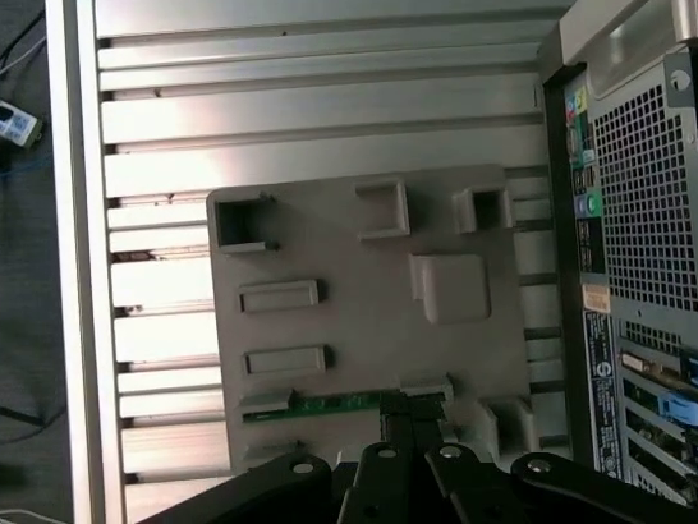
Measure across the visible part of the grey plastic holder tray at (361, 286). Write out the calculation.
Actual span ≈ 21.5 cm
Edge pixels: (219, 334), (519, 308)
Span in the image = √((519 - 219)² + (334 - 308)²) = 301 px
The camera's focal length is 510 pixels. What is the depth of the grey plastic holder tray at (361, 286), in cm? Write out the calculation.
Distance = focal length × actual span / span in the image = 510 × 21.5 / 301 = 36.4 cm
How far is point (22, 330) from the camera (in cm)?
115.7
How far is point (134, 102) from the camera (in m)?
0.370
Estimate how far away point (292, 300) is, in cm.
35.1
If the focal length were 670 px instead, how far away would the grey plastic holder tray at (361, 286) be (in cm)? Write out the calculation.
Distance = focal length × actual span / span in the image = 670 × 21.5 / 301 = 47.9 cm
